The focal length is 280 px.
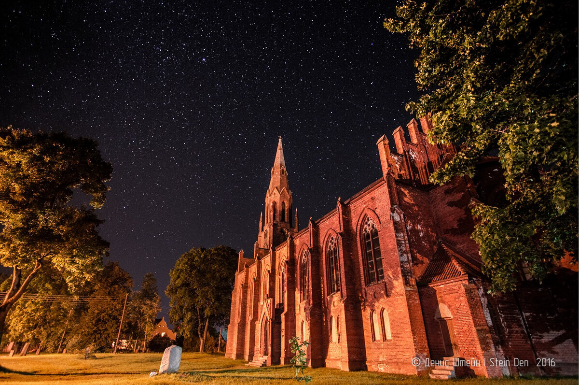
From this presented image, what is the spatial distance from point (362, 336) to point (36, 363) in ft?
78.5

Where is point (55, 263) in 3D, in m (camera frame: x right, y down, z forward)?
(-13.72, 4.18, 16.22)

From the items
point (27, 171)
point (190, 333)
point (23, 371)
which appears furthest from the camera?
point (190, 333)

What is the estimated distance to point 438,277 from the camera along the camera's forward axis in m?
14.3

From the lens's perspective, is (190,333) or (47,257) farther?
(190,333)

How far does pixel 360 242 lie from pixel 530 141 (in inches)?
537

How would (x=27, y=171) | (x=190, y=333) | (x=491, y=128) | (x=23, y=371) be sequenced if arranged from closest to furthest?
(x=491, y=128) < (x=27, y=171) < (x=23, y=371) < (x=190, y=333)

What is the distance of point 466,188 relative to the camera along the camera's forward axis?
1645 cm

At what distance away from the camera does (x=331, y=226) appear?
890 inches

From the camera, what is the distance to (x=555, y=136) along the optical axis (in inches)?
250

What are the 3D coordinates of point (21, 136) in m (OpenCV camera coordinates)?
(-13.32, -2.76, 13.76)

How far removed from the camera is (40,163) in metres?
13.9

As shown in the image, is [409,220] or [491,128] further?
[409,220]

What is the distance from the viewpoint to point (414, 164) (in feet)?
68.8

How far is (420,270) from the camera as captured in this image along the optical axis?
52.3 feet

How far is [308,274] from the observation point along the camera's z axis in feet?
75.3

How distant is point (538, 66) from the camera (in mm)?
7598

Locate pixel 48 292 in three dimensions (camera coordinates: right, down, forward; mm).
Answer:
(-30160, 12499, 34656)

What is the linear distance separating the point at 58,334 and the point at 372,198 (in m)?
41.9

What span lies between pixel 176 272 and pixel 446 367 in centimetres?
3646

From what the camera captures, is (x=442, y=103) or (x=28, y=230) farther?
(x=28, y=230)

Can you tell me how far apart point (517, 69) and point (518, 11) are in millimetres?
1467

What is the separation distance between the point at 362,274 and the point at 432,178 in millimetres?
10266
